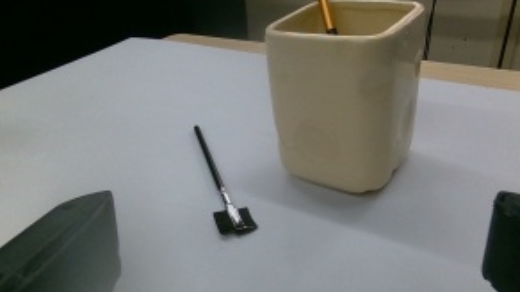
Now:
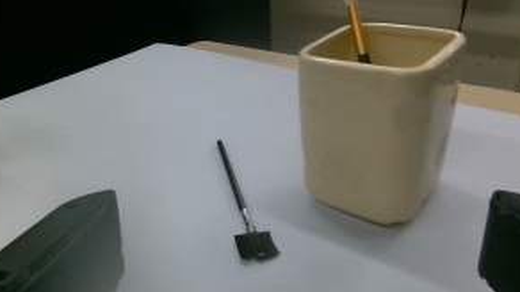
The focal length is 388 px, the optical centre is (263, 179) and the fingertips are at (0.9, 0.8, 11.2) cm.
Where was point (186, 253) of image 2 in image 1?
[166, 233]
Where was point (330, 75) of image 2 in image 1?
[296, 48]
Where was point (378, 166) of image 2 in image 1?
[347, 135]
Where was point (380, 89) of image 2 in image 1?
[343, 59]
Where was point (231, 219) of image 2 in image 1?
[210, 198]
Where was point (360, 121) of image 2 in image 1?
[327, 92]
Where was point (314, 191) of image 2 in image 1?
[289, 166]
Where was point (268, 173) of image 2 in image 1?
[243, 153]
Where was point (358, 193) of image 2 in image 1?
[331, 163]
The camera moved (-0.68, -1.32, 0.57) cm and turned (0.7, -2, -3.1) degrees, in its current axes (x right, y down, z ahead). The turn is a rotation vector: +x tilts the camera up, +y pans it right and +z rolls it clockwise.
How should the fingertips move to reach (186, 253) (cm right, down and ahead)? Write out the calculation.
Match in image 1: (166, 233)
Lens distortion: small
Corrected for the turn = (166, 233) rotated by (-0.7, 2, 3.1) degrees = (177, 232)
Shift in y = 232 − 253 = -21 px
Pixels from centre = 232 − 179 = 53 px
Depth = (focal length × move down − pixels from centre × move ahead) / shift = (388 × (-1.32) − 53 × 0.57) / (-21) = (-512.16 − 30.21) / (-21) = -542.37 / (-21) = 25.8 cm
Right of the camera = (x − centre x) × depth / focal length = (186 − 263) × 25.8 / 388 = -5.1 cm
Down from the camera = (y − centre y) × depth / focal length = (253 − 179) × 25.8 / 388 = 4.9 cm
Offset = (right, down, depth) − fingertips = (-5.1, 4.9, 25.8) − (0.9, 0.8, 11.2) = (-6.0, 4.1, 14.6) cm
Between the fingers? no
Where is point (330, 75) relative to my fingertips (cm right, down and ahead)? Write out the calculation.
Match in image 1: (296, 48)
Lens distortion: small
Corrected for the turn = (296, 48) rotated by (-0.7, 2, 3.1) degrees = (316, 55)
Shift in y = 55 − 75 = -20 px
Pixels from centre = 55 − 179 = -124 px
Depth = (focal length × move down − pixels from centre × move ahead) / shift = (388 × (-1.32) − (-124) × 0.57) / (-20) = (-512.16 − (-70.68)) / (-20) = -441.48 / (-20) = 22.1 cm
Right of the camera = (x − centre x) × depth / focal length = (330 − 263) × 22.1 / 388 = 3.8 cm
Down from the camera = (y − centre y) × depth / focal length = (75 − 179) × 22.1 / 388 = -5.9 cm
Offset = (right, down, depth) − fingertips = (3.8, -5.9, 22.1) − (0.9, 0.8, 11.2) = (2.9, -6.7, 10.9) cm
Between the fingers? no
